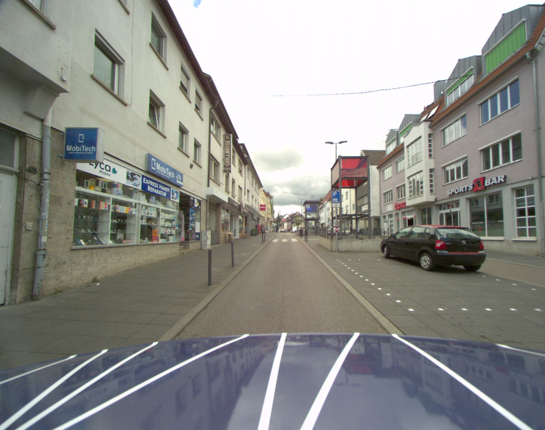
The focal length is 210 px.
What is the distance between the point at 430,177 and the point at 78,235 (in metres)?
21.8

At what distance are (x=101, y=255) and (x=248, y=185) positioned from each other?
74.8 ft

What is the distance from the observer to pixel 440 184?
16525 millimetres

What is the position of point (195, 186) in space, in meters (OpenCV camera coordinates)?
(-3.96, -1.44, 11.51)

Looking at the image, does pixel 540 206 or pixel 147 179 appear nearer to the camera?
pixel 147 179

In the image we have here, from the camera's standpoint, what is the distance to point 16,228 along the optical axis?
4.02 metres

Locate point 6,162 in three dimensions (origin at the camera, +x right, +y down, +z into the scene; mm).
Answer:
(-4709, -908, 4171)

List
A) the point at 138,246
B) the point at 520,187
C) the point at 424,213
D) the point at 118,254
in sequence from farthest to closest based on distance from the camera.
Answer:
the point at 424,213, the point at 520,187, the point at 138,246, the point at 118,254

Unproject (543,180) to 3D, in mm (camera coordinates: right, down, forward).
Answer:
(13074, -1638, 9664)

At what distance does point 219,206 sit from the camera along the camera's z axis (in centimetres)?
1592

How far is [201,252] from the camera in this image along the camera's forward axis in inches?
467

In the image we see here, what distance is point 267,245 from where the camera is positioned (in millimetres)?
17445

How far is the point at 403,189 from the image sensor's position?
22284mm

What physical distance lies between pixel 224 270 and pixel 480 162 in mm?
16779

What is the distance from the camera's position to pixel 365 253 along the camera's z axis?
1101cm

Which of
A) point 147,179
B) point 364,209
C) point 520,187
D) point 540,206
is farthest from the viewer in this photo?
point 364,209

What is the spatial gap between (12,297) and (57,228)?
139cm

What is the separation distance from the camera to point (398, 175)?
911 inches

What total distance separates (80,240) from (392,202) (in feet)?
87.5

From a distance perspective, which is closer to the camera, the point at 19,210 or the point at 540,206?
the point at 19,210

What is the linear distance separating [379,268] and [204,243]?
9005mm

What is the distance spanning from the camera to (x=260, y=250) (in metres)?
14.2

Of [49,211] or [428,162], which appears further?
[428,162]
